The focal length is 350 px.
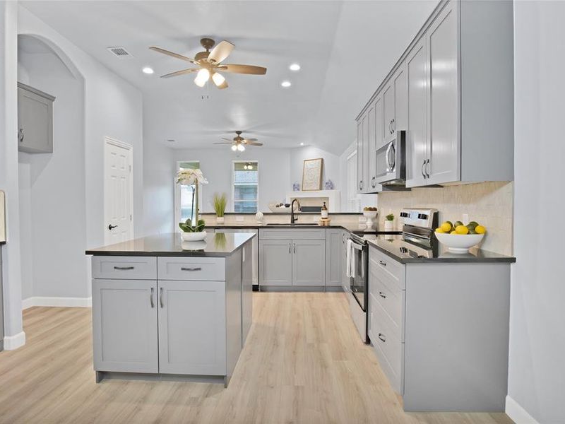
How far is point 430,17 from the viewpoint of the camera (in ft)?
7.25

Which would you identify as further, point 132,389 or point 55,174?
point 55,174

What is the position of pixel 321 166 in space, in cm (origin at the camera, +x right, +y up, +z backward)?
(106, 123, -959)

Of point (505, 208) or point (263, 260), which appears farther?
point (263, 260)

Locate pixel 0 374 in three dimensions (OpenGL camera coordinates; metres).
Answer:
(-1.95, -1.13, -2.45)

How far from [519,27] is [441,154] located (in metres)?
0.75

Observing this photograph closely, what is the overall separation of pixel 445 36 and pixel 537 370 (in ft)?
6.07

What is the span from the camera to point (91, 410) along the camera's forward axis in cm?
202

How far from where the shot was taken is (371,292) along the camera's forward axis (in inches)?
112

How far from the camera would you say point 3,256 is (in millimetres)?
2873

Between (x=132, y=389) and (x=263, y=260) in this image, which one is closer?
(x=132, y=389)

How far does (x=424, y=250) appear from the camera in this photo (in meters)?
2.44

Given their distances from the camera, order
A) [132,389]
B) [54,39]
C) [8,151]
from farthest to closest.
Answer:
[54,39] → [8,151] → [132,389]

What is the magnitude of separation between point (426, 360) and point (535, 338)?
0.55 metres

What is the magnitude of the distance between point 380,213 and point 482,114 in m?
2.85

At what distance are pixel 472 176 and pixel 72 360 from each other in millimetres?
3026

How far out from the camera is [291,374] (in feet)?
8.09

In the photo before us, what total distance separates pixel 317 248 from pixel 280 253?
50 centimetres

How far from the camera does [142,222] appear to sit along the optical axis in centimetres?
523

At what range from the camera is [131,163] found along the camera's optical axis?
4969 millimetres

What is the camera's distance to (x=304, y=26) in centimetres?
332

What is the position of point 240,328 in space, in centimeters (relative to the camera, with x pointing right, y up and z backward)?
(-33, -91, -279)

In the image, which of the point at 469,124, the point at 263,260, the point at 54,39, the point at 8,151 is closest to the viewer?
the point at 469,124
